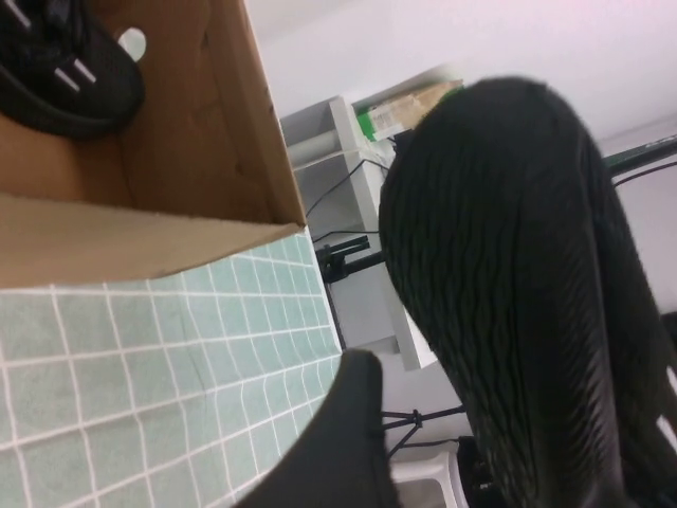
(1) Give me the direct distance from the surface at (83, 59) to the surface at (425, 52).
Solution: about 0.92m
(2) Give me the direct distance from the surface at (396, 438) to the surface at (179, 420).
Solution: about 2.06m
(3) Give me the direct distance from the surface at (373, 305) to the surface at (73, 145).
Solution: about 1.94m
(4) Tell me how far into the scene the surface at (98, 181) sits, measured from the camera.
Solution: about 0.43m
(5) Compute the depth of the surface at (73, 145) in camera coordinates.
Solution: about 0.42m
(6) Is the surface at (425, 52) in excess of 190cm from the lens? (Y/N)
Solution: N
